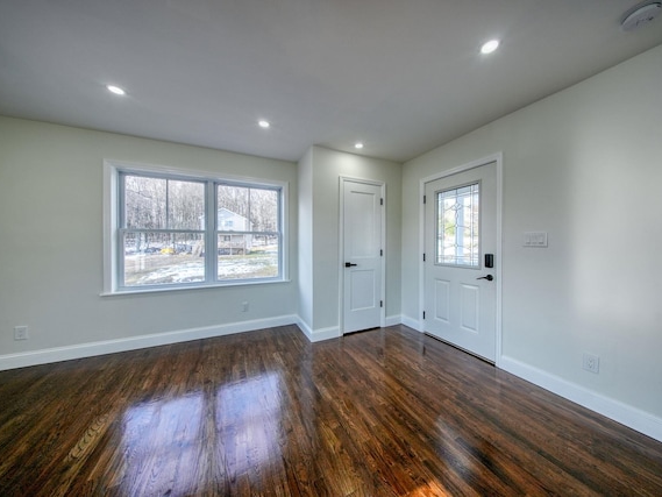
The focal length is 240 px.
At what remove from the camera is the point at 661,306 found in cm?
149

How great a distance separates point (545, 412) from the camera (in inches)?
68.8

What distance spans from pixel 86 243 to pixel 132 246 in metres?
0.39

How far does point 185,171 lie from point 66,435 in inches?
105

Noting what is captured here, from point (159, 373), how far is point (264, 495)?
5.90ft

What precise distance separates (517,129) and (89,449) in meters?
4.11

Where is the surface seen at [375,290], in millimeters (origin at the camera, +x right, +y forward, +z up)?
(664, 3507, -615)

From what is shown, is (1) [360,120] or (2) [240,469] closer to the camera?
(2) [240,469]

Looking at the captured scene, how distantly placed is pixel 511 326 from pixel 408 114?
2.32m

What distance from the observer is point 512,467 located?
4.35 ft

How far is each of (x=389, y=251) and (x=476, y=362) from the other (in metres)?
1.73

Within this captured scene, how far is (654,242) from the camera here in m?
1.51

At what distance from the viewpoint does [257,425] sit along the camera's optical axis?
66.9 inches

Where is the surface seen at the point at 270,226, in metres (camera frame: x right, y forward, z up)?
(-0.93, 3.75, 0.35)

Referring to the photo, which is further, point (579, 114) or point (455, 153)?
point (455, 153)

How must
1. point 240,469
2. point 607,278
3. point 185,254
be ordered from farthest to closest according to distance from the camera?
point 185,254, point 607,278, point 240,469

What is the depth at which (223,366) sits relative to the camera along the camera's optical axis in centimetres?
253

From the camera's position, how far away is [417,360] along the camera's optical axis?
2.56 m

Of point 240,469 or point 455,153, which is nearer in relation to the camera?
point 240,469

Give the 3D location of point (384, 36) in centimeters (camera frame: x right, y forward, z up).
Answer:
(34, 147, 132)

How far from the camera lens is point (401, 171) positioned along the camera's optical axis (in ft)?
12.1

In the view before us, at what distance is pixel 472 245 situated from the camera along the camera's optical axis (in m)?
2.68

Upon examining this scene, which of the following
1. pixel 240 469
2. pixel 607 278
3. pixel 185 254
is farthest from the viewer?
pixel 185 254
